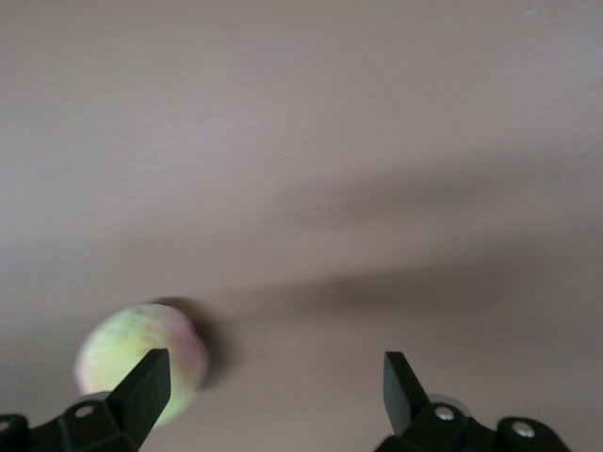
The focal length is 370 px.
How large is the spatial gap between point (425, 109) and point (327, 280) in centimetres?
13.4

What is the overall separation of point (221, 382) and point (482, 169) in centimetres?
24.9

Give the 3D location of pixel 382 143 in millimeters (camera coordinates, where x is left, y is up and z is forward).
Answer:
(-52, 56, 245)

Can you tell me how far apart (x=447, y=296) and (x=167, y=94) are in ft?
0.796

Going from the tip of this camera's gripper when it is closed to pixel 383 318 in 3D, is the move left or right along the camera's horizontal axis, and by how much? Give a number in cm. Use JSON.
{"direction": "right", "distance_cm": 6.9}

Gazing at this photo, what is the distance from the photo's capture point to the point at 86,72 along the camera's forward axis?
254 millimetres

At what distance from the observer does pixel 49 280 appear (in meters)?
0.285

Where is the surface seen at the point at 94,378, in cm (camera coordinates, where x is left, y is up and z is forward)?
(12.7, -9.2, 21.9)

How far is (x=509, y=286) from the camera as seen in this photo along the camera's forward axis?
0.833ft

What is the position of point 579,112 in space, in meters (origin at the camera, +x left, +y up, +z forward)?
(-0.176, 0.074, 0.231)

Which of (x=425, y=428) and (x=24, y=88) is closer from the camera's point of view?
(x=425, y=428)

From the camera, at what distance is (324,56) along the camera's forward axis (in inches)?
9.38

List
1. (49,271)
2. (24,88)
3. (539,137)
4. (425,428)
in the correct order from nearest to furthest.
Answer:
(425,428)
(539,137)
(24,88)
(49,271)

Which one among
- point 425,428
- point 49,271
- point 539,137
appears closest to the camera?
point 425,428

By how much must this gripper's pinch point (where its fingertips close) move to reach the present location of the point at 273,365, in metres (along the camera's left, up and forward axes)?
(0.012, -0.047, 0.117)

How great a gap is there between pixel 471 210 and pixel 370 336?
115 millimetres

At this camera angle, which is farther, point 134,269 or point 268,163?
point 134,269

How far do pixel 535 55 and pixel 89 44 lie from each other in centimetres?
29.5

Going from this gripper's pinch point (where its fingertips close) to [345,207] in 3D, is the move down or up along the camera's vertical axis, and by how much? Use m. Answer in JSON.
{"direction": "up", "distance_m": 0.074}

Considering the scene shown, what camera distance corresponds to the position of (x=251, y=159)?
0.255 metres

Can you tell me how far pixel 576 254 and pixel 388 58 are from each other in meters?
0.183

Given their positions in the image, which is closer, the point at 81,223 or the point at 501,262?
the point at 501,262

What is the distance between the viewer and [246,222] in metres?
0.263

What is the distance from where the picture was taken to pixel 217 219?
10.42 inches

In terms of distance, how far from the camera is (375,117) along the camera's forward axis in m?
0.242

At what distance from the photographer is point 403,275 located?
0.259 m

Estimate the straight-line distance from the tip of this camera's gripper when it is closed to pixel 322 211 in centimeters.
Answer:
11.9
